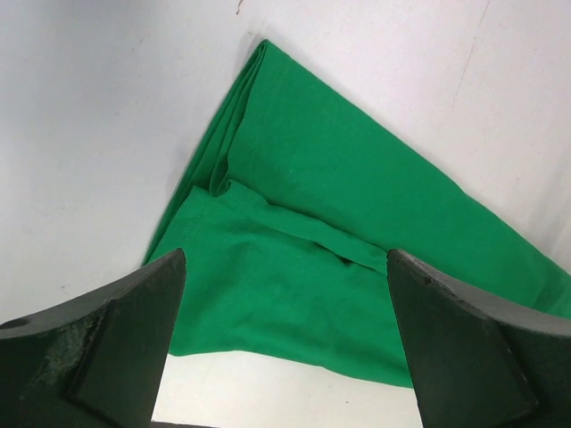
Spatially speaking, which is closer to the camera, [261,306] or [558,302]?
[261,306]

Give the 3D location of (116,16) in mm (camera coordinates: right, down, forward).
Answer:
(-98, -113, 200)

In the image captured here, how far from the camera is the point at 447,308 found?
0.300 feet

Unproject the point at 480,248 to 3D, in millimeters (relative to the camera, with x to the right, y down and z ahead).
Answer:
(214, 41, 374)

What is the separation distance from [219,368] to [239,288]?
0.245 feet

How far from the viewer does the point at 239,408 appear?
11.93 inches

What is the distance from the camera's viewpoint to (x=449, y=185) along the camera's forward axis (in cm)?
33.4

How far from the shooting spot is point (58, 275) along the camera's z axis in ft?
0.716

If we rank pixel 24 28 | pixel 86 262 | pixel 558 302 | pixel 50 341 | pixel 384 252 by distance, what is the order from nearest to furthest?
pixel 50 341
pixel 24 28
pixel 86 262
pixel 384 252
pixel 558 302

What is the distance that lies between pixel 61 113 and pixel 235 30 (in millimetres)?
119

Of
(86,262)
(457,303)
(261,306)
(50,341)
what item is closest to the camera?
(50,341)

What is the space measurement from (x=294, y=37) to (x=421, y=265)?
19.3cm

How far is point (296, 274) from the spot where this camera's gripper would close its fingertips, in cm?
14.2

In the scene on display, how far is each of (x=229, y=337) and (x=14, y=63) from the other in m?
0.228

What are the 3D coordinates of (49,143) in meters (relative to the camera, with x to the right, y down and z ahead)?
(-0.137, -0.040, 0.201)

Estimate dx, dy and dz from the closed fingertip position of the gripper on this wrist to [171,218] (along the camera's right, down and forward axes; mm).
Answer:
(-77, -13, 90)

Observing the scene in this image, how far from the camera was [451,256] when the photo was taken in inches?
14.11

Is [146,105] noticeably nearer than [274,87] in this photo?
Yes

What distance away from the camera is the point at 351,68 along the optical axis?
26.7 cm

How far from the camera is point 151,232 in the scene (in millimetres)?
236

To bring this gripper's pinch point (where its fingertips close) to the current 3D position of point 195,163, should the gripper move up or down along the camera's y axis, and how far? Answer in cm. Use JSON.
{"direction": "up", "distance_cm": 5.0}

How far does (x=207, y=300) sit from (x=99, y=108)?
0.149m

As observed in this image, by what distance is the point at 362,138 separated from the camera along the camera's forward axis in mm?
283

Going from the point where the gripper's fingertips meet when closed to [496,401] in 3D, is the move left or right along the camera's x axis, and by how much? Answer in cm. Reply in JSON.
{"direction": "right", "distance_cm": 4.6}

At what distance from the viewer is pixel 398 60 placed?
28.1cm

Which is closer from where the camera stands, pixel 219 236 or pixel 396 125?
pixel 219 236

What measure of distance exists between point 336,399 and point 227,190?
25.4cm
